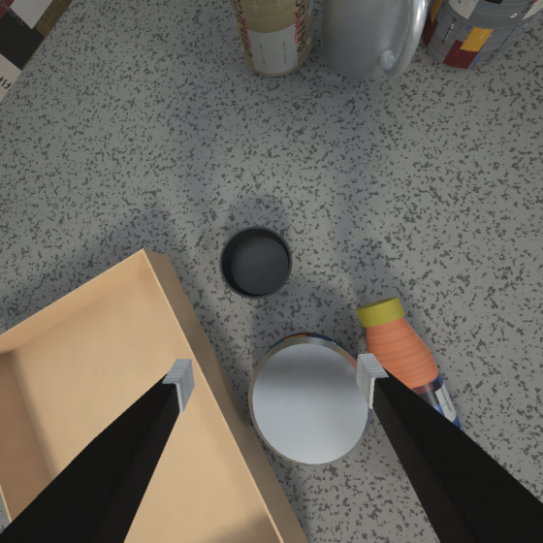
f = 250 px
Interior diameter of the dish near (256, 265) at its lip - 5 cm
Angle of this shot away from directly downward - 10 degrees
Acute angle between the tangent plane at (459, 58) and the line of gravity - 0 degrees
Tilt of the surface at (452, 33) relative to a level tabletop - 90 degrees
